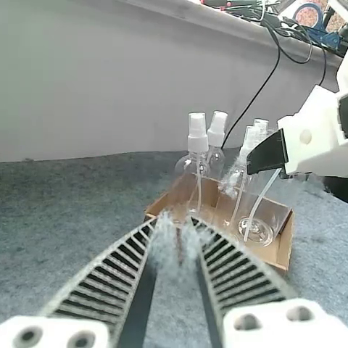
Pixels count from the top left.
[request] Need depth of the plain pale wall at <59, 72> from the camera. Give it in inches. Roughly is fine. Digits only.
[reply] 18
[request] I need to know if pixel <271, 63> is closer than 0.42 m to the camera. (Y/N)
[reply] N.
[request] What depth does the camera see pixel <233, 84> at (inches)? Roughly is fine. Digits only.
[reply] 26
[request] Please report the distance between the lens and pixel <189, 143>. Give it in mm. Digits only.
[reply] 351
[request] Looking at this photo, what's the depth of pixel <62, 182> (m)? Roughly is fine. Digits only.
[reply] 0.45
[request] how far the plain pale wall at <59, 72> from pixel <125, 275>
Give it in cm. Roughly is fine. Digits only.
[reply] 41
